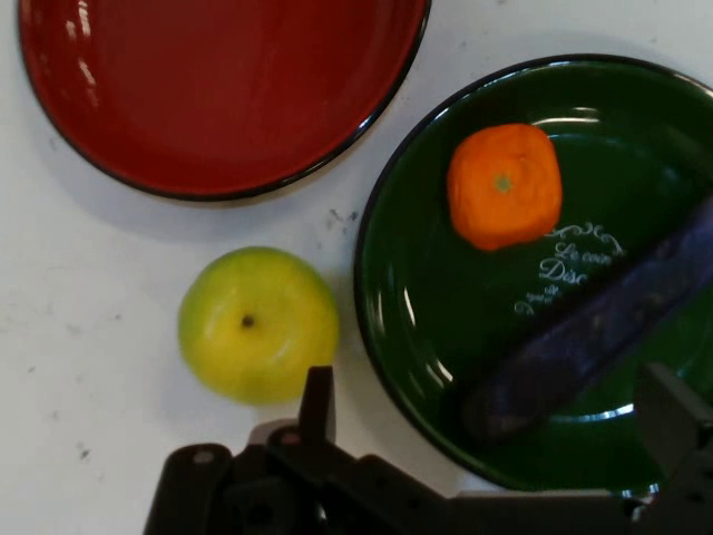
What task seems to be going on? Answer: The gripper seems to be moving produce to or from the plates.
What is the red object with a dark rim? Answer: It is a shiny, empty red plate.
How far from the camera would you say the green apple near (257, 323) is in centimeters? Answer: 32.5cm
What depth would a depth sensor at the camera report for the red plate near (213, 89) in centimeters? Answer: 40.7cm
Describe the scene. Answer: A red plate and a green plate, both with dark rims, sit on a scuffed white surface. The green plate holds an orange fruit and a long dark purple item, while a round yellow-green fruit lies outside the plates. Black gripper parts show along the bottom edge.
Find the distance between pixel (192, 410) and the camera. Measure in centimeters. Answer: 39.6cm
Let me know how far beyond pixel (477, 445) pixel (143, 483) sits along the viewing direction. Measure in centimeters. Answer: 5.7cm
